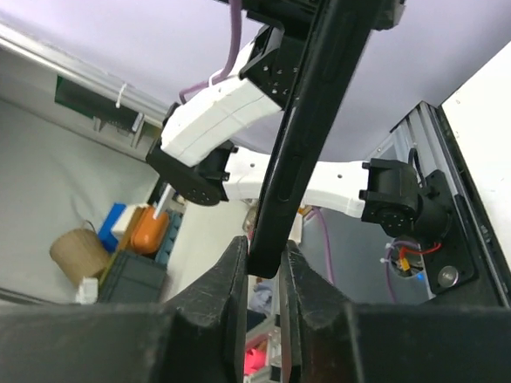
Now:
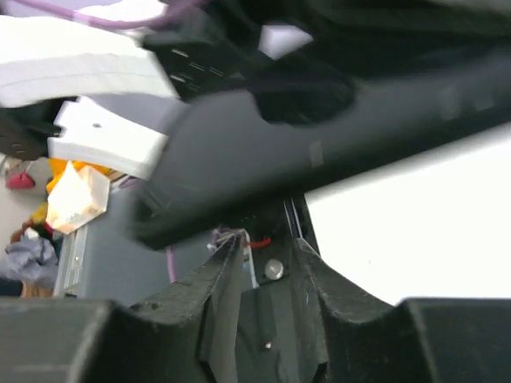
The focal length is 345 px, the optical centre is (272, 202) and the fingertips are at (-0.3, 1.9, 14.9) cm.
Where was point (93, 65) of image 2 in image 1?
[223, 111]
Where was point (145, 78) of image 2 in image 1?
[255, 102]
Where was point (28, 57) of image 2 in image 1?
[192, 122]
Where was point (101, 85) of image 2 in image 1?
[235, 126]
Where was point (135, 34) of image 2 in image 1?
[235, 73]
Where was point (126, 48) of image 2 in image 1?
[234, 85]
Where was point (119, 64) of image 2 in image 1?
[236, 100]
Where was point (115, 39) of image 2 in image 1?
[227, 84]
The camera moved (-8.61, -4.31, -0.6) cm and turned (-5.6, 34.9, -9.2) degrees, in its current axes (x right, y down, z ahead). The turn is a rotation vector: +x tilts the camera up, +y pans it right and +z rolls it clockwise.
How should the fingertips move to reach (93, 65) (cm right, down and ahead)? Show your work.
Match in image 1: (223, 111)
Lens distortion: small
Corrected for the turn = (223, 111) rotated by (5.6, -34.9, 9.2) degrees = (-28, 4)
Disparity in x = -28 - 93 = -121 px
Pixels from centre = -28 - 272 = -300 px
Depth = (focal length · move right - pixels from centre · move ahead) / disparity = (345 · (-8.61) - (-300) · (-0.6)) / (-121) = (-2970.45 - 180) / (-121) = -3150.45 / (-121) = 26.0 cm
Right of the camera ≈ -13.7 cm
Down from the camera ≈ -10.4 cm
From the fingertips = (right, down, depth) - fingertips = (-13.7, -10.4, 26.0) - (-0.3, 1.9, 14.9) = (-13.4, -12.3, 11.1) cm
Between the fingers? no
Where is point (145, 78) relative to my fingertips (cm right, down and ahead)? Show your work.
Match in image 1: (255, 102)
Lens distortion: small
Corrected for the turn = (255, 102) rotated by (5.6, -34.9, 9.2) degrees = (28, 11)
Disparity in x = 28 - 145 = -117 px
Pixels from centre = 28 - 272 = -244 px
Depth = (focal length · move right - pixels from centre · move ahead) / disparity = (345 · (-8.61) - (-244) · (-0.6)) / (-117) = (-2970.45 - 146.4) / (-117) = -3116.85 / (-117) = 26.6 cm
Right of the camera ≈ -10.0 cm
Down from the camera ≈ -9.7 cm
From the fingertips = (right, down, depth) - fingertips = (-10.0, -9.7, 26.6) - (-0.3, 1.9, 14.9) = (-9.7, -11.6, 11.7) cm
Between the fingers? no
